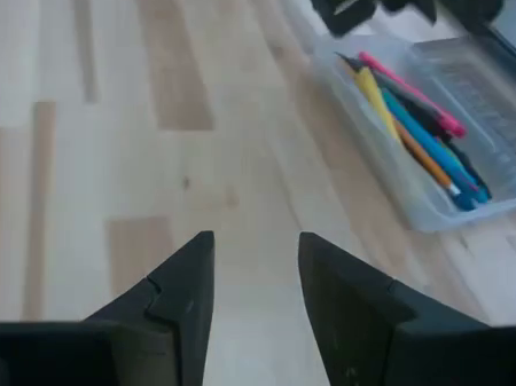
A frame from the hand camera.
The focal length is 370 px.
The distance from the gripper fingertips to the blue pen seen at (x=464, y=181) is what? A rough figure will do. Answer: 292 mm
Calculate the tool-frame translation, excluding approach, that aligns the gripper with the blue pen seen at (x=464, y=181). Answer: right 199 mm, down 57 mm
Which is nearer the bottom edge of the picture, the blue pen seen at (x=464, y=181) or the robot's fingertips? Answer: the robot's fingertips
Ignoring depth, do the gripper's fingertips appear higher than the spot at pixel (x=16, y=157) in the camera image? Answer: no
